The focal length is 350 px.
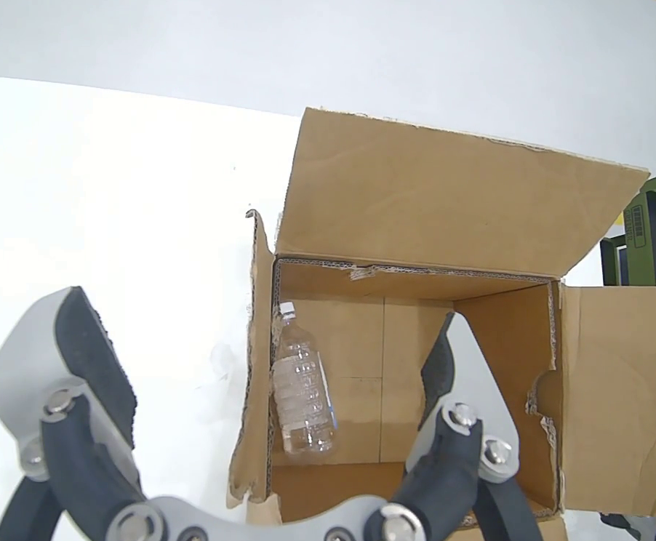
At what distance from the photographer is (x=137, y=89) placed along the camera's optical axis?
1075 mm

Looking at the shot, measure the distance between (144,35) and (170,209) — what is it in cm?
106.5

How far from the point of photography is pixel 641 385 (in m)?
0.356

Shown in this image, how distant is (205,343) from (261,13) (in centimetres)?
133.9

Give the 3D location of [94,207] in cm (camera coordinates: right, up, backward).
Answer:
(-29.3, 8.2, -40.2)

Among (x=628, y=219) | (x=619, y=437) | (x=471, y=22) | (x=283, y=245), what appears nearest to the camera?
(x=283, y=245)

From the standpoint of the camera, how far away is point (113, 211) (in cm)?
40.9

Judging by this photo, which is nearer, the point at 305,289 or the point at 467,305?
the point at 305,289

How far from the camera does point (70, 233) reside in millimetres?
386

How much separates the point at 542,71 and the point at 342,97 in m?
0.982

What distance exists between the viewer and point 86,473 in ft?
0.180

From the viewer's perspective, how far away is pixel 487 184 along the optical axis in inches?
11.52

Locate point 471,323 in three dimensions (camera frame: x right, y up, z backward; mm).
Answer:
(193, -73, -499)

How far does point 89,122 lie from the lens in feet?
1.377

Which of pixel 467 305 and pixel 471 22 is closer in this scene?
pixel 467 305

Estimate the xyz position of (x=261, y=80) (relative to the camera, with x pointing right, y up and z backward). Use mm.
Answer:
(-229, 659, -1222)

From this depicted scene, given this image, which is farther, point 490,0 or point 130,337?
point 490,0

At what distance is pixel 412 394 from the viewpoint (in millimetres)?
491

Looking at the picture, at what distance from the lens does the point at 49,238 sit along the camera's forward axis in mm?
376

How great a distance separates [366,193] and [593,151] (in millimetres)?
1847

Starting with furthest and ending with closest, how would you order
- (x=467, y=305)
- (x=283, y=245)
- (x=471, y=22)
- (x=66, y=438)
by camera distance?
1. (x=471, y=22)
2. (x=467, y=305)
3. (x=283, y=245)
4. (x=66, y=438)

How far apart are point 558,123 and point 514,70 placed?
11.40 inches

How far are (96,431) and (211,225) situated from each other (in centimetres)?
40.7
